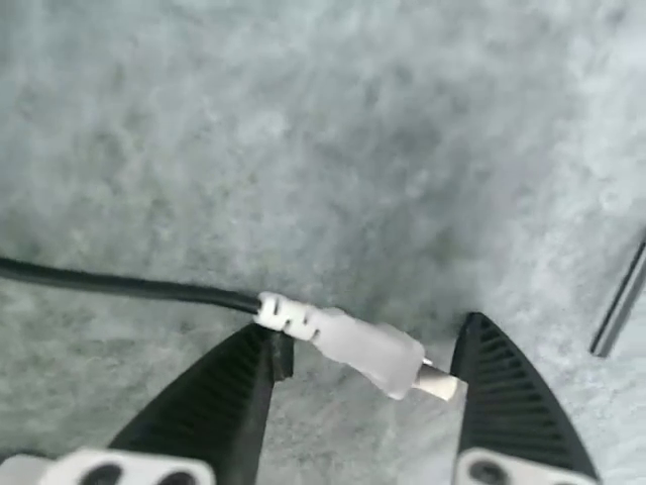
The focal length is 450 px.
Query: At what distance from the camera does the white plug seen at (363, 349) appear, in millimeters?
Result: Estimated at 117 millimeters.
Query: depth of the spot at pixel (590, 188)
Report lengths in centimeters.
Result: Approximately 11.3 centimeters.
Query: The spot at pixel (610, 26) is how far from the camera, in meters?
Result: Its depth is about 0.090 meters.
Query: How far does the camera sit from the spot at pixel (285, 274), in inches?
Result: About 4.2 inches from the camera.
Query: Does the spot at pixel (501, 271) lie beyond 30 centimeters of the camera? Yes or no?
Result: No.
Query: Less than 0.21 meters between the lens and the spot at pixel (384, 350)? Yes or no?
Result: Yes.
